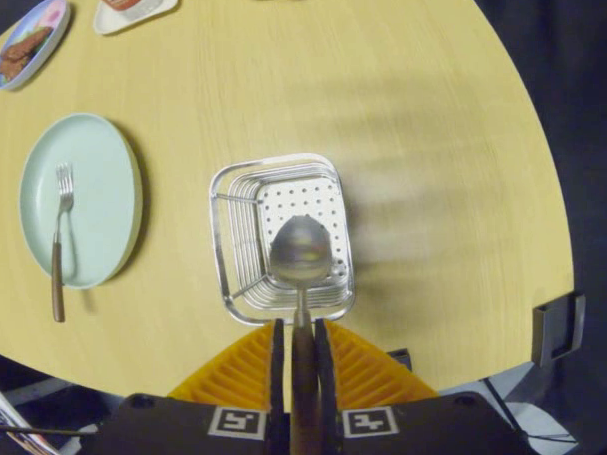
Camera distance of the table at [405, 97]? around 0.248 m
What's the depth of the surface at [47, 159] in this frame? around 0.290 m
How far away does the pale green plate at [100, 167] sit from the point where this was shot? around 0.287 m
